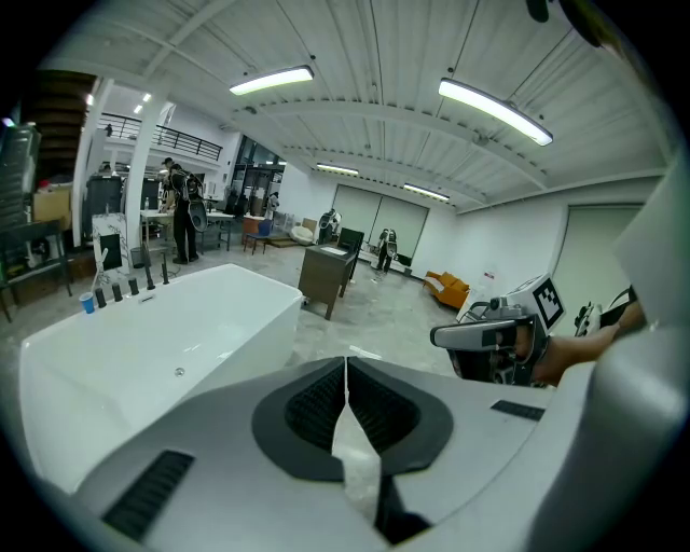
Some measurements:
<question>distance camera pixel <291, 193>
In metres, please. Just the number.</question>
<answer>5.12</answer>
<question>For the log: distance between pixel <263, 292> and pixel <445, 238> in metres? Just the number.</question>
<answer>5.30</answer>
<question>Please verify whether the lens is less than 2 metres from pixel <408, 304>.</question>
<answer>No</answer>
